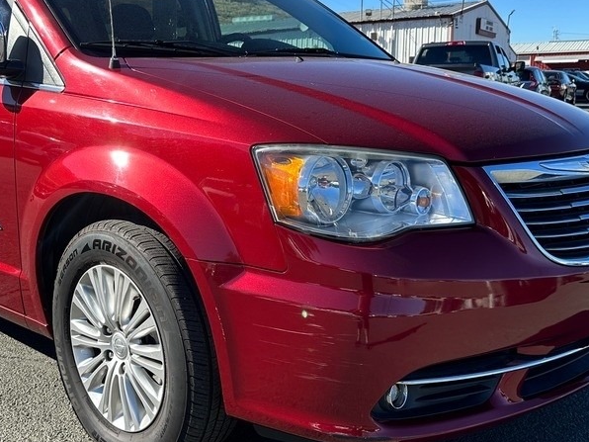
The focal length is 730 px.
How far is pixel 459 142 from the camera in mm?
2091

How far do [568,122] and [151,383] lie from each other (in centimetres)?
162

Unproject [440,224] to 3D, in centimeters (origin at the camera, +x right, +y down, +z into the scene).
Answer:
(37, 1, 196)

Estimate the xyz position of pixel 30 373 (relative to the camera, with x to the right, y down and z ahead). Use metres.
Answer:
(-1.14, 0.66, 3.04)

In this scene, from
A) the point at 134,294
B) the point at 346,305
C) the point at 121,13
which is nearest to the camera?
the point at 346,305

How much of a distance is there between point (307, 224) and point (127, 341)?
780mm

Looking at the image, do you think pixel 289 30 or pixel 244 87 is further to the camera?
pixel 289 30

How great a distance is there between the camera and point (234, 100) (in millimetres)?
2121

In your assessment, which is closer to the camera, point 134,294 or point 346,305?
point 346,305

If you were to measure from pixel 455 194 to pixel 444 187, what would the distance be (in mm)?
35

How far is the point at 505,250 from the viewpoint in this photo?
2011 mm

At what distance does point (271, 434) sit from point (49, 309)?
105 cm

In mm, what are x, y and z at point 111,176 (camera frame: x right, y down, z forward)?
(-561, -137, 2195)

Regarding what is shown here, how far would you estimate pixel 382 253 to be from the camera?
1.87 metres

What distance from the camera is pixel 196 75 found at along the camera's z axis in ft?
7.67

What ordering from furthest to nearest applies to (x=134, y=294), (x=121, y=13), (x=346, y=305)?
1. (x=121, y=13)
2. (x=134, y=294)
3. (x=346, y=305)

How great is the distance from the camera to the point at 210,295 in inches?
79.2

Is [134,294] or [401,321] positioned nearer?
[401,321]

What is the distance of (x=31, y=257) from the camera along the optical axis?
256 cm

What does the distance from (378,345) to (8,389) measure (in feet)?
5.77

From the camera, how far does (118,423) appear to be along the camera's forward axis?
237 centimetres

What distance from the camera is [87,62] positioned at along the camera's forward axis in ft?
7.81

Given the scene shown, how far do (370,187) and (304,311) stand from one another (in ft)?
1.21
